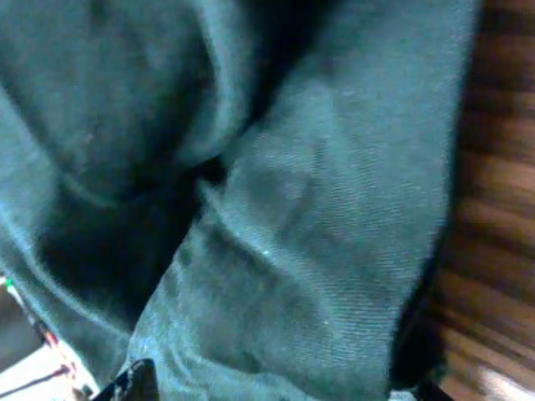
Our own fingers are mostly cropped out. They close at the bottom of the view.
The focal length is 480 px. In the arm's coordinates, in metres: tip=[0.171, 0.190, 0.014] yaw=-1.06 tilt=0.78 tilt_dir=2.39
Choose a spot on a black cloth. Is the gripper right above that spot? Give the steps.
Black cloth: at (173, 105)
Where the gripper would land: (280, 383)
Error right in the image ~ -0.037 m
Error up in the image ~ 0.045 m
Image right, in the arm's axes = (cos(yaw), sin(yaw)) = (cos(-1.06), sin(-1.06)) = (0.489, -0.872)
Image up, in the arm's axes = (-sin(yaw), cos(yaw)) = (0.872, 0.489)
Move = error right * image right + error up * image up = -0.037 * (0.489, -0.872) + 0.045 * (0.872, 0.489) = (0.021, 0.054) m
New position = tip + move = (0.171, 0.190) + (0.021, 0.054) = (0.192, 0.244) m
Distance to move = sqrt(0.021**2 + 0.054**2) = 0.058 m
Lined up (within 0.02 m)? 0.058 >= 0.02, so no
